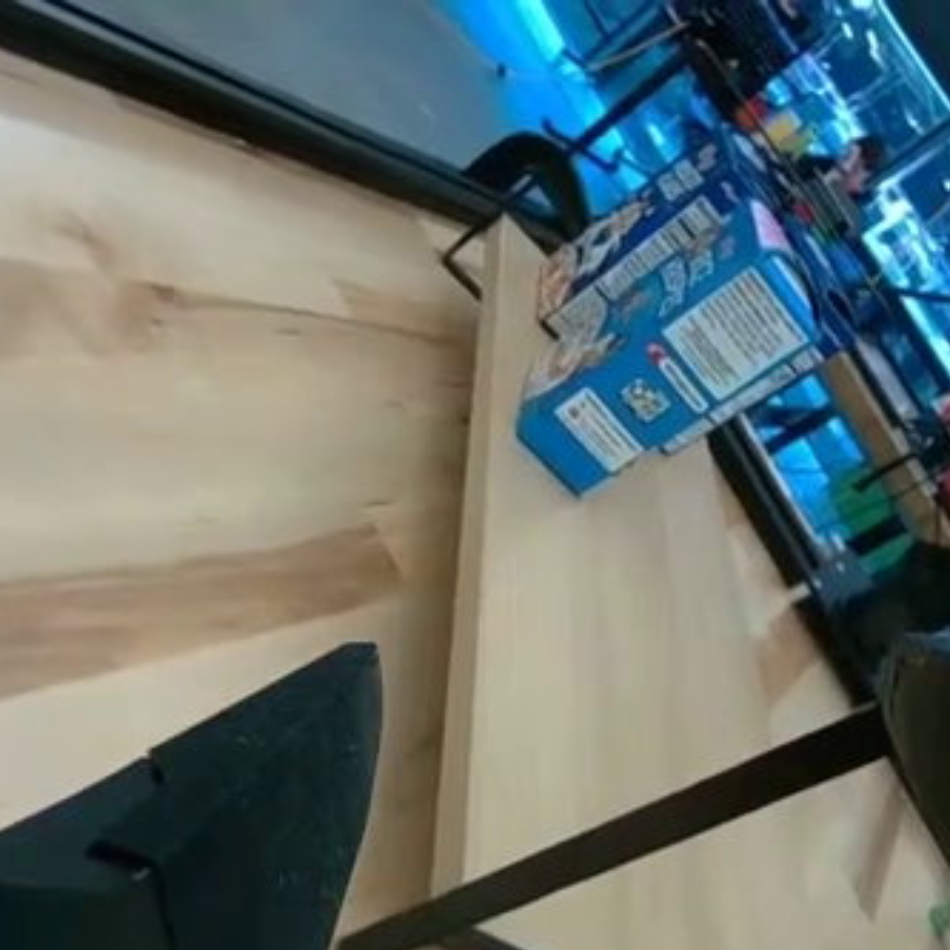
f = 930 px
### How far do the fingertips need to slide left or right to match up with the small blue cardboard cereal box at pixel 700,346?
right 2 in

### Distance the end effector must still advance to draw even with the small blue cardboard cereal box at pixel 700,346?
approx. 10 in

